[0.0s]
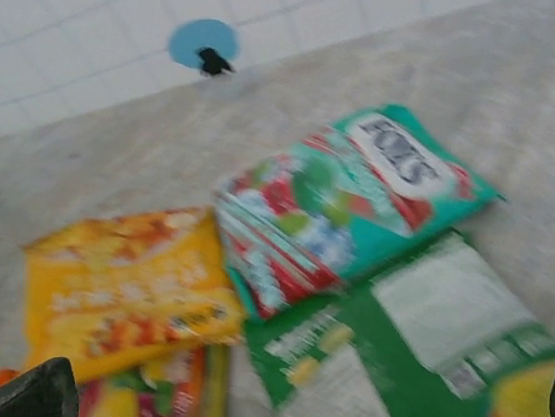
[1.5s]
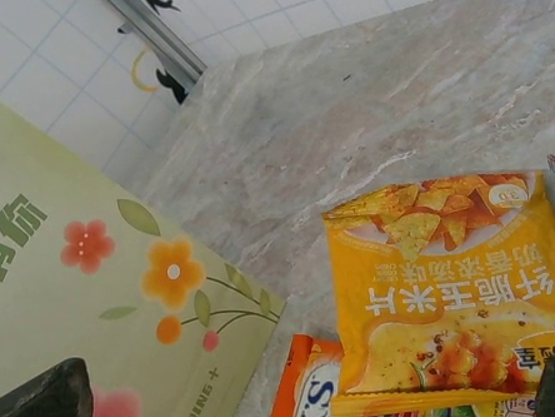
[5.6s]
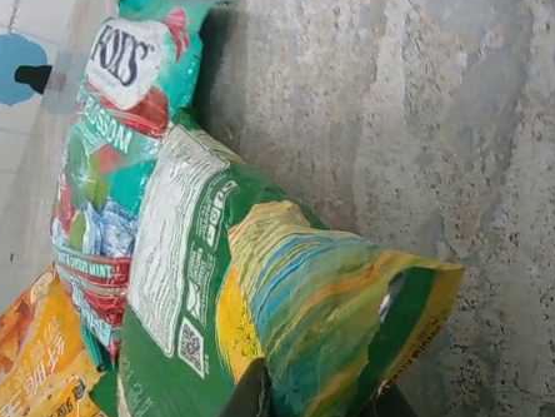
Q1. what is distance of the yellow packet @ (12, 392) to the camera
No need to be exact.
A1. 264 mm

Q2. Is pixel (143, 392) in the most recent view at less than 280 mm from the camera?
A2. yes

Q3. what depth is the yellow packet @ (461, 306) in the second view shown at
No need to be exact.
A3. 229 mm

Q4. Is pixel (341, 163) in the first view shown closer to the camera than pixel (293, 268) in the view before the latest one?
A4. yes

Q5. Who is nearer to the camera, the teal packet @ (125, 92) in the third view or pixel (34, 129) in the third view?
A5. the teal packet @ (125, 92) in the third view

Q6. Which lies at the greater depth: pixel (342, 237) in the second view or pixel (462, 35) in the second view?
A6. pixel (462, 35) in the second view

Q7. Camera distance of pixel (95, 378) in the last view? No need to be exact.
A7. 223 mm

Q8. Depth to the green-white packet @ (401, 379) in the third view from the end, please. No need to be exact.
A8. 201 mm

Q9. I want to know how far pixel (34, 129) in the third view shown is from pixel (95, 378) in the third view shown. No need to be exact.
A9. 359 mm

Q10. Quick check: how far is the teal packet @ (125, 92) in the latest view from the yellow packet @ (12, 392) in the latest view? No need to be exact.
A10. 174 mm

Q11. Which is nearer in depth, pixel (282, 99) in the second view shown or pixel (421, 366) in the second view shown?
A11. pixel (421, 366) in the second view shown

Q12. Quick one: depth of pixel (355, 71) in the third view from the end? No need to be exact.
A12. 444 mm

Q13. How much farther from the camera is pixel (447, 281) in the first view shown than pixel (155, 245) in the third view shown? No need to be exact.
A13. 80 mm

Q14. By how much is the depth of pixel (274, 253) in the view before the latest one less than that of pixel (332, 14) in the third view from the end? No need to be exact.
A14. 91 mm

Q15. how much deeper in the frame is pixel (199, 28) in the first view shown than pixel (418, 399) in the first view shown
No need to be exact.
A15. 357 mm

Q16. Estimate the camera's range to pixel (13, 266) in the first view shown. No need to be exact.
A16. 459 mm

